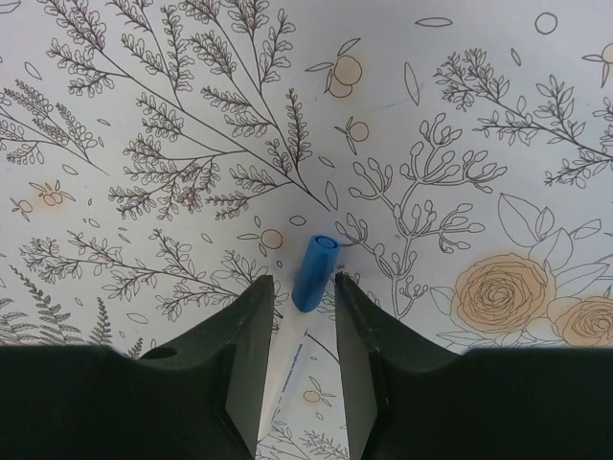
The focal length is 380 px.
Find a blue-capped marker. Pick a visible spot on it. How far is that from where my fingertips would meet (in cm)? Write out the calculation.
Where the fingertips would meet: pixel (303, 282), depth: about 14.9 cm
Blue-capped marker: pixel (318, 263), depth: about 15.1 cm
Forward = object depth - fingertip depth = 15.1 - 14.9 = 0.2 cm
Right of the fingertips: about 0.6 cm
Down from the fingertips: about -0.8 cm
Total distance = sqrt(forward^2 + right^2 + down^2) = sqrt(0.2^2 + 0.6^2 + (-0.8)^2) = 1.0 cm
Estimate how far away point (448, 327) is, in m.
0.164
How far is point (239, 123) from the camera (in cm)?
13.6
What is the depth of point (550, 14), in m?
0.112
